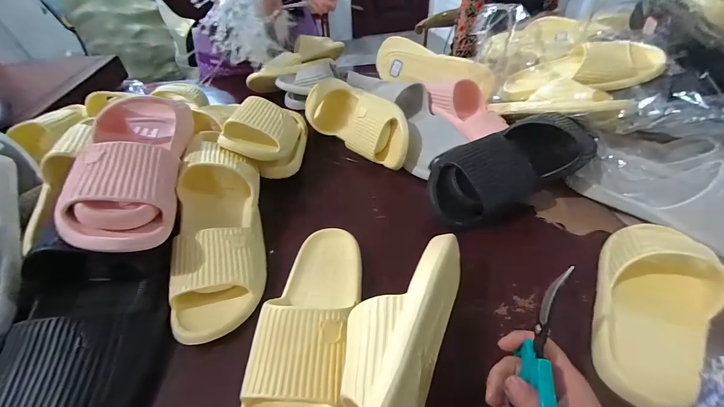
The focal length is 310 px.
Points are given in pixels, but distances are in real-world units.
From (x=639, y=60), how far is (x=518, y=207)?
345 millimetres

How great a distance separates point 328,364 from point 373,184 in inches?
13.07

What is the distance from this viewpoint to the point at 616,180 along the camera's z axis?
0.48 metres

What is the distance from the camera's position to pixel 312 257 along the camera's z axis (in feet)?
1.28

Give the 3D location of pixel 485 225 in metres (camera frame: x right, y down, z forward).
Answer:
(0.184, 0.033, 0.458)

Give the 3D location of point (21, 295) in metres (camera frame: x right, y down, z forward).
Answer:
(-0.346, 0.094, 0.313)

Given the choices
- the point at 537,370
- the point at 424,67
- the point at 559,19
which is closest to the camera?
the point at 537,370

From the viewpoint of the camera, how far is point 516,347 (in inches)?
10.32

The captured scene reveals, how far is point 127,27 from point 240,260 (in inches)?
87.06

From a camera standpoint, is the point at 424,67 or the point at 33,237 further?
the point at 424,67

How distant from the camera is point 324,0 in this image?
2.421 feet

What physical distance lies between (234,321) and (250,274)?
5.5 centimetres

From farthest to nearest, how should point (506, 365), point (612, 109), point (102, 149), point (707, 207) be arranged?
point (612, 109) > point (707, 207) > point (102, 149) > point (506, 365)

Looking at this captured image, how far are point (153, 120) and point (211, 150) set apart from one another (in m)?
0.11

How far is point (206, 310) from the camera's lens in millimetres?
338

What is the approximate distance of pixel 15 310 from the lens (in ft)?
1.03

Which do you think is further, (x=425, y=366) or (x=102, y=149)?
(x=102, y=149)

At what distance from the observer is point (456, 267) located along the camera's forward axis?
0.35m

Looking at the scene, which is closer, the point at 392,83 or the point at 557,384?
the point at 557,384

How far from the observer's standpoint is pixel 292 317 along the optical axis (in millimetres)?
286

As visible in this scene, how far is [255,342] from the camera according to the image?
285mm

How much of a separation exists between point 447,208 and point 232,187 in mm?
309

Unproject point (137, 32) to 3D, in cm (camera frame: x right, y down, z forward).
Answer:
(-138.8, -105.9, 190.3)
